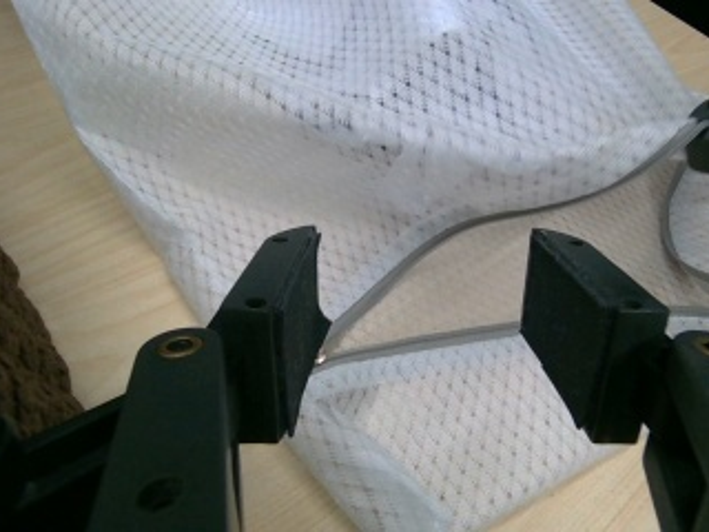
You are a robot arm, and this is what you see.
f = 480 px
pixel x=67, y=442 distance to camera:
6.8 cm
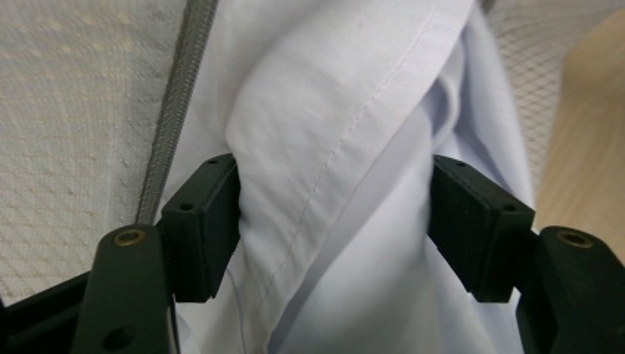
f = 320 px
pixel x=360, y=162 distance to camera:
6.9 cm
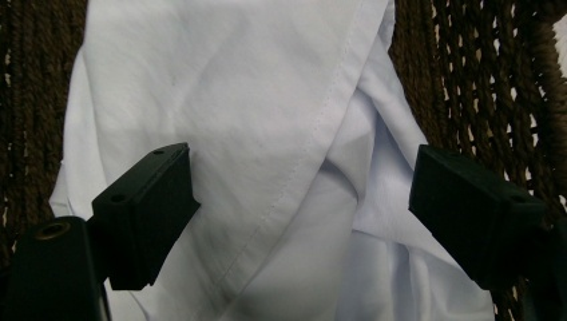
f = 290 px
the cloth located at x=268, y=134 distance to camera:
9.3 cm
